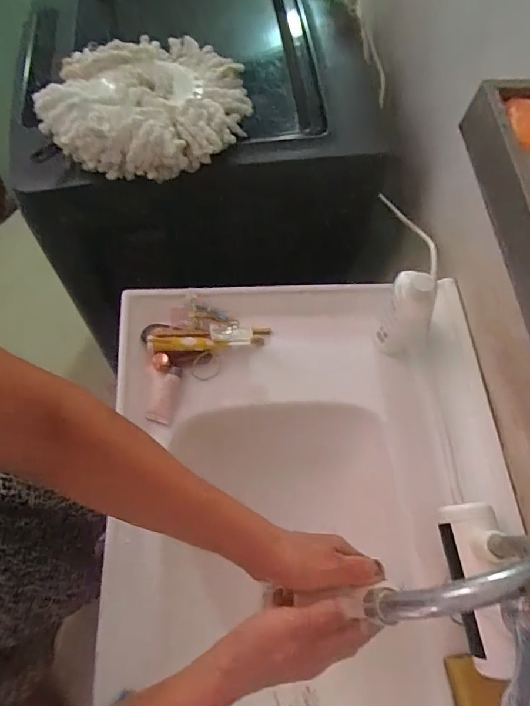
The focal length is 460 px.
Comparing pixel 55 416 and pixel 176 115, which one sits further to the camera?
pixel 176 115

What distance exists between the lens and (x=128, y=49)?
603 millimetres

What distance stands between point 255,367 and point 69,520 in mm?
394

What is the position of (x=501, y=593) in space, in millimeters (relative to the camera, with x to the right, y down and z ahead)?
(143, 146, 276)

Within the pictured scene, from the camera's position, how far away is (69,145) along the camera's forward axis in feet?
1.77

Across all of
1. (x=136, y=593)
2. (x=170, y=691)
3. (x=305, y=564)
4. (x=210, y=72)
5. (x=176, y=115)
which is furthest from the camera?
(x=210, y=72)

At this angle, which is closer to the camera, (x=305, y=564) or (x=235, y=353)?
(x=305, y=564)

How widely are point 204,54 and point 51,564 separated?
2.432 feet

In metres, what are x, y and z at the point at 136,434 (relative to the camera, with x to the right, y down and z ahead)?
(-0.110, 0.070, 0.390)

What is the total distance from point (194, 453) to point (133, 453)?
176 millimetres

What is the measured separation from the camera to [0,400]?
0.34m

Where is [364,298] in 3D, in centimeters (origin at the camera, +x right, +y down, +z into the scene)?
(13.8, -7.5, 63.1)

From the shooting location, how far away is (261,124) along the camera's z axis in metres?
0.64

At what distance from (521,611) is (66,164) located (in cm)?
69.4

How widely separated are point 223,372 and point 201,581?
0.811 ft

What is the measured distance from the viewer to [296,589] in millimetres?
392

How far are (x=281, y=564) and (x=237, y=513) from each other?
56 millimetres

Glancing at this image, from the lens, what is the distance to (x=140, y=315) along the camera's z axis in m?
0.59

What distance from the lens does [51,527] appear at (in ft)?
2.11

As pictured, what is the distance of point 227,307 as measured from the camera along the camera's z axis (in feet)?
2.06

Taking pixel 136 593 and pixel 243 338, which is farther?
pixel 243 338

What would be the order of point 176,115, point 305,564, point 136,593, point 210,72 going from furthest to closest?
point 210,72
point 176,115
point 136,593
point 305,564

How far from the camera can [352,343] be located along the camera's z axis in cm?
62.6
